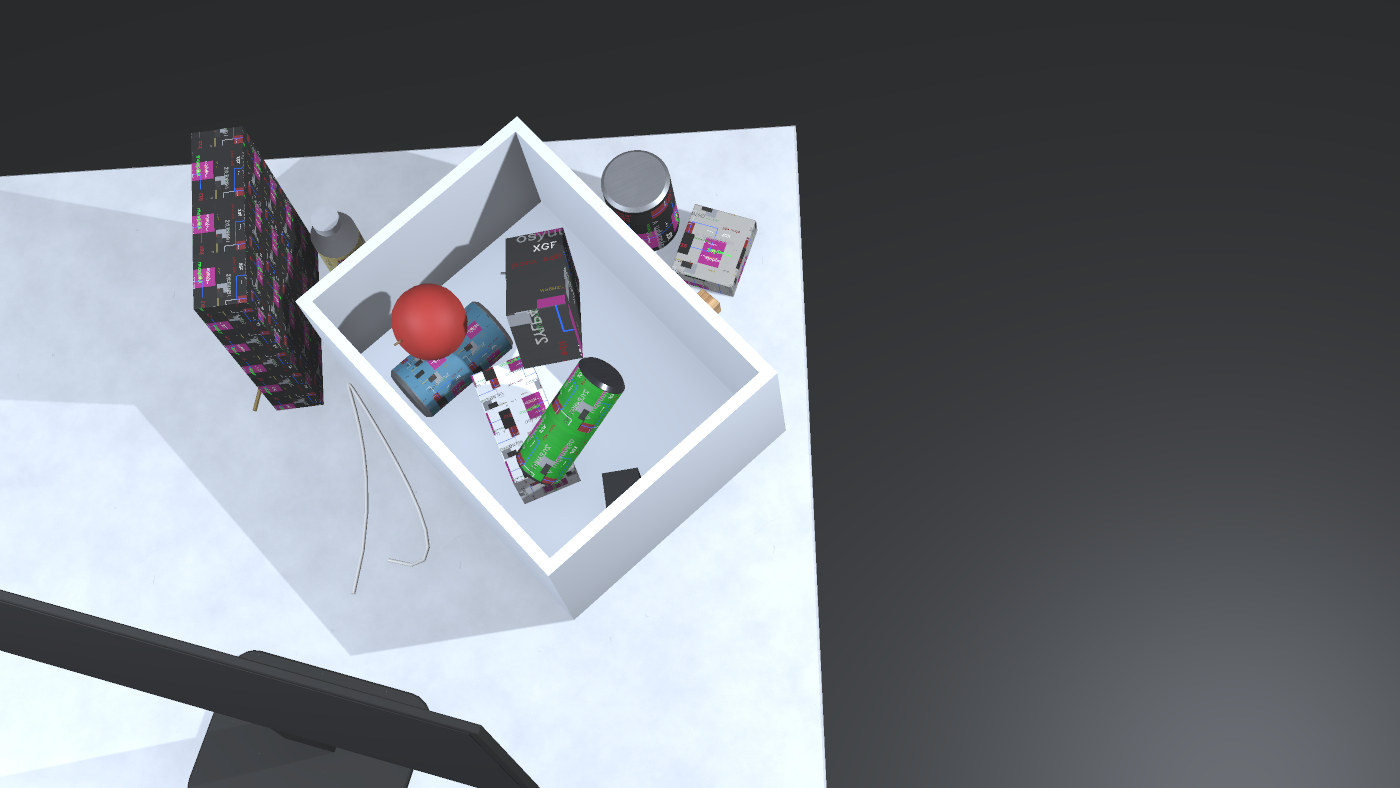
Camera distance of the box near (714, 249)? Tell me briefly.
The camera depth at the box near (714, 249) is 7 feet.

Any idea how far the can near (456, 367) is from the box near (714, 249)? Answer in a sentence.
Taking depth into account, the can near (456, 367) and the box near (714, 249) are 1 foot apart.

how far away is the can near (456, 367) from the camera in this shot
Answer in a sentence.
Along the camera's viewing axis, the can near (456, 367) is 7 feet out.

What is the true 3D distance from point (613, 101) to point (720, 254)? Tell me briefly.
As the crow flies, point (613, 101) to point (720, 254) is 3 feet.

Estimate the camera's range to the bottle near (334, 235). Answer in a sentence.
The camera is separated from the bottle near (334, 235) by 7 feet.

